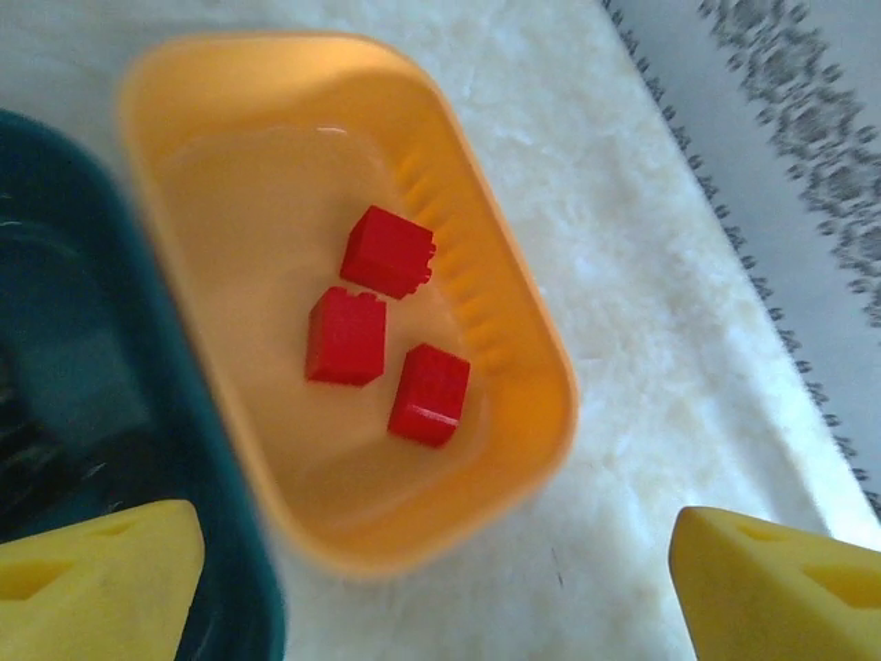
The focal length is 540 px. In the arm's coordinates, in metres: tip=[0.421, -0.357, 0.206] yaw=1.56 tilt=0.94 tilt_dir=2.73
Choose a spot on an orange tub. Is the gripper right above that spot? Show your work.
Orange tub: at (248, 207)
Where the gripper would land: (275, 539)
Error right in the image ≈ -0.021 m
Error up in the image ≈ 0.167 m
Image right, in the arm's axes = (cos(yaw), sin(yaw)) = (cos(1.56), sin(1.56)) = (0.011, 1.000)
Image up, in the arm's axes = (-sin(yaw), cos(yaw)) = (-1.000, 0.011)
Move = error right · image right + error up · image up = -0.021 · (0.011, 1.000) + 0.167 · (-1.000, 0.011) = (-0.167, -0.019) m
Target = tip + move = (0.421, -0.357) + (-0.167, -0.019) = (0.254, -0.376) m
Length of the move = √((-0.167)² + (-0.019)²) = 0.168 m
Lined up (within 0.02 m)? 0.168 ≥ 0.02, so no
